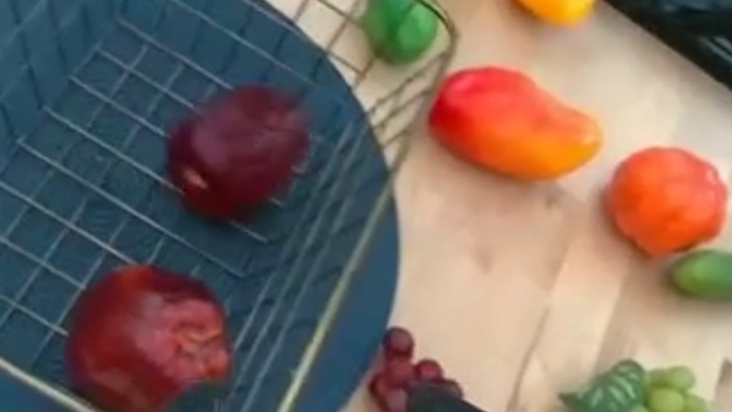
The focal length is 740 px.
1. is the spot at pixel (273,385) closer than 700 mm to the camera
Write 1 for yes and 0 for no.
1
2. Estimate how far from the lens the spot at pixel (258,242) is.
450 mm
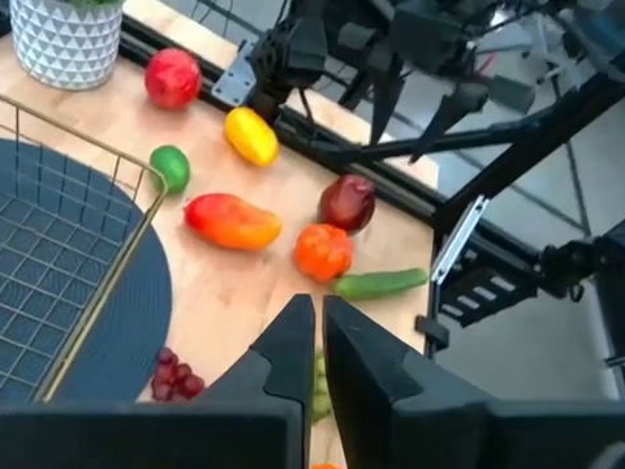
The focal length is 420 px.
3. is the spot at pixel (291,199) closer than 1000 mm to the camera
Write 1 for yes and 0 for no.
1
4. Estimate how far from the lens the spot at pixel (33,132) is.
497 mm
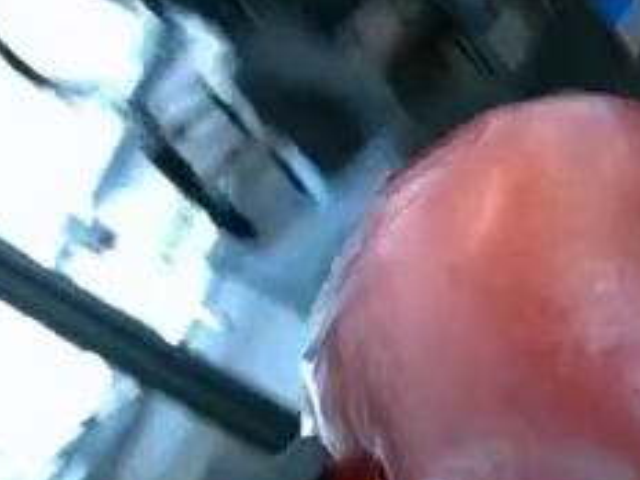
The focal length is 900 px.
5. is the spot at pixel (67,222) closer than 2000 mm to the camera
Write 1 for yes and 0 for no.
0
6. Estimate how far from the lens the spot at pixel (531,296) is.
83 mm
